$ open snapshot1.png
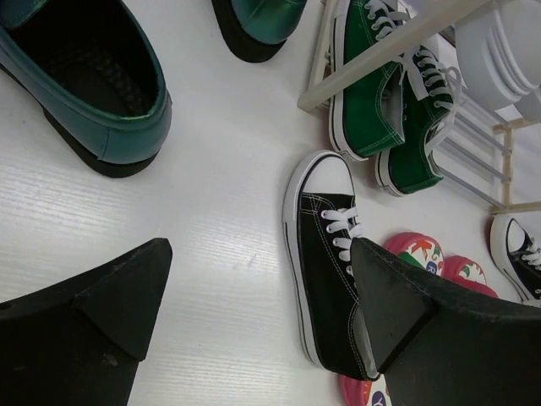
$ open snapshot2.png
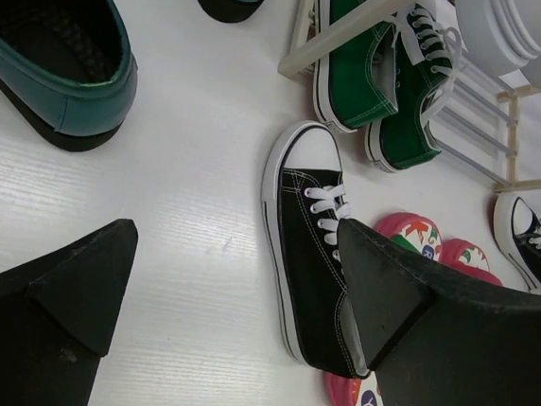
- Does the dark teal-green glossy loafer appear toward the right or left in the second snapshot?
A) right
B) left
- B
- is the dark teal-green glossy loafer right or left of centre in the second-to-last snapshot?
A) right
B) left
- B
